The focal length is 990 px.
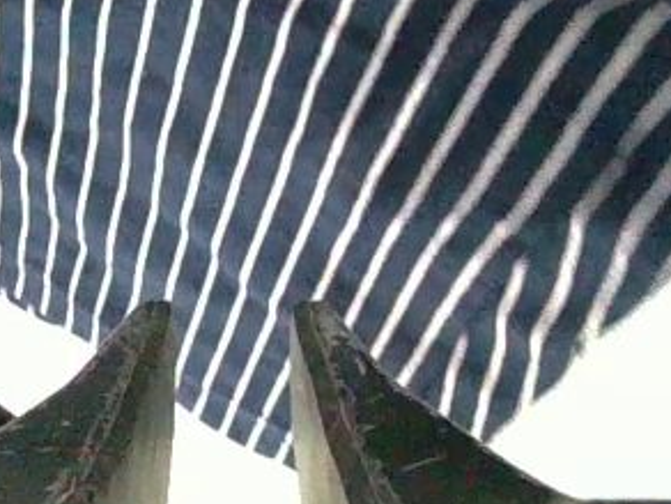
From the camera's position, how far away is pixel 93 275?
0.621ft

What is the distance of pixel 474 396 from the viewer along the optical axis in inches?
6.73

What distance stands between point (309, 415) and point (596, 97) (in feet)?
0.167

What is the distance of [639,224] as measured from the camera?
129mm

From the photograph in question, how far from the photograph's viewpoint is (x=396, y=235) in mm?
151

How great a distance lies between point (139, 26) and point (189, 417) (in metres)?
0.113

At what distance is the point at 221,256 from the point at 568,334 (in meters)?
0.058

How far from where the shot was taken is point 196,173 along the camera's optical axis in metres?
0.157

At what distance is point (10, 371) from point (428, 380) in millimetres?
123

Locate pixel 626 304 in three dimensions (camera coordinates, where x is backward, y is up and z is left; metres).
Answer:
(-0.141, -0.007, -0.040)

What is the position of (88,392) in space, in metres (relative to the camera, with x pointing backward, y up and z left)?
(-0.104, -0.015, 0.026)

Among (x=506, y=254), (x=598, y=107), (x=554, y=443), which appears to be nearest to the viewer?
(x=598, y=107)

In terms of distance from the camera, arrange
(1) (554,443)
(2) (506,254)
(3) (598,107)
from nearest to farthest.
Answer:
(3) (598,107)
(2) (506,254)
(1) (554,443)

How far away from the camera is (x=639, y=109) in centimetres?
12.0

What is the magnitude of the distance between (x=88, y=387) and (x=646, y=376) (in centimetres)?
9.1

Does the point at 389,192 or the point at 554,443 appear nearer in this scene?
the point at 389,192

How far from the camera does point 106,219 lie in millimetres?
174

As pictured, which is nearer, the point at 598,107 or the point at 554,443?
the point at 598,107

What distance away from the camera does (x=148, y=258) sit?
17.9 cm

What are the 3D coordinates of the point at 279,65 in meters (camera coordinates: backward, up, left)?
(-0.134, 0.026, 0.008)

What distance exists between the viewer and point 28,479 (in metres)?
0.079

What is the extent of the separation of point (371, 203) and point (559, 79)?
1.45 inches

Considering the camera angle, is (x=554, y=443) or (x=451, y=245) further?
(x=554, y=443)
